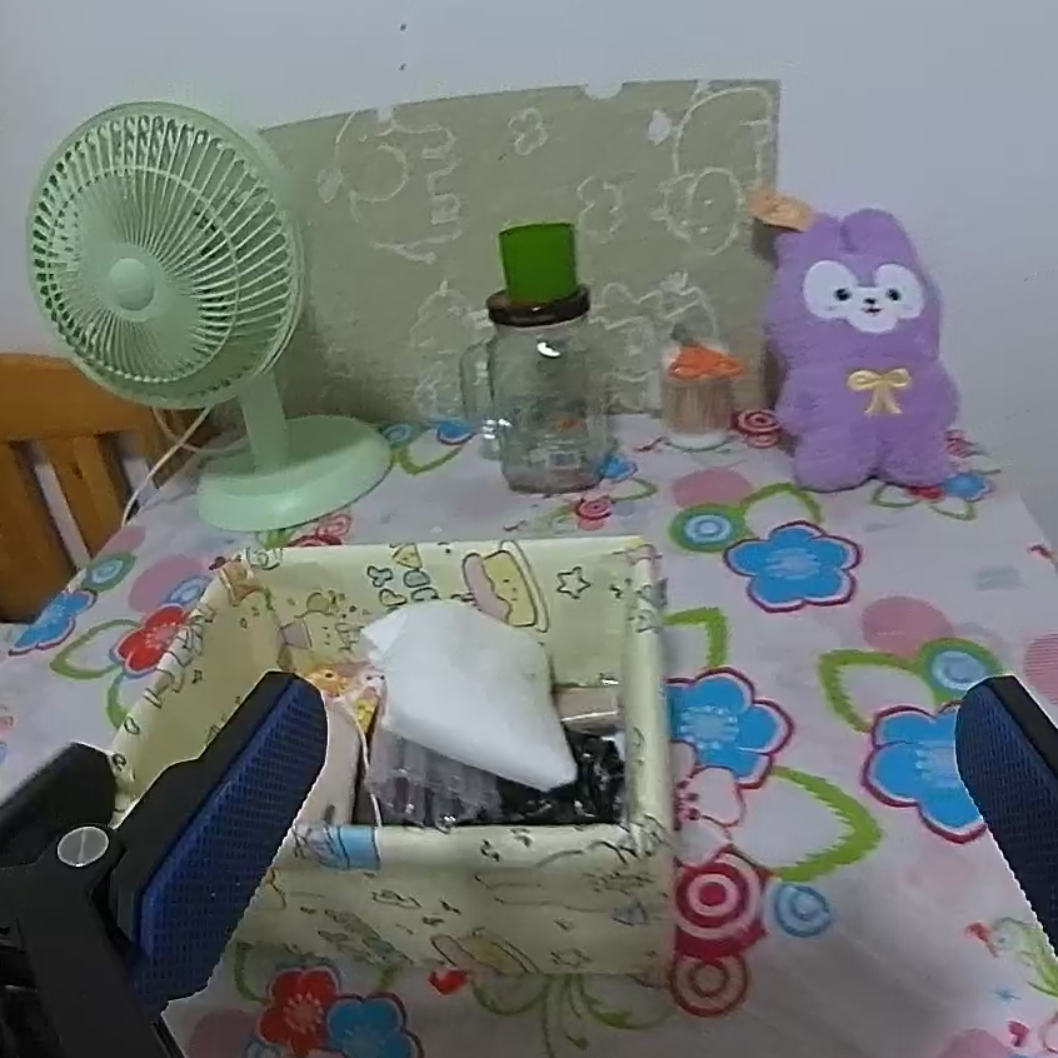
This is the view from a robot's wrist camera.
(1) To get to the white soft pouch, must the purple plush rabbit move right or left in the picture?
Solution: left
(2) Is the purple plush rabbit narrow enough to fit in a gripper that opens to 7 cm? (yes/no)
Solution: no
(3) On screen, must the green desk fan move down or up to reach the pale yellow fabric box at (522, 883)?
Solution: down
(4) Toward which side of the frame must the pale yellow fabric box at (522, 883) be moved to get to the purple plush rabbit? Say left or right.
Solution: right
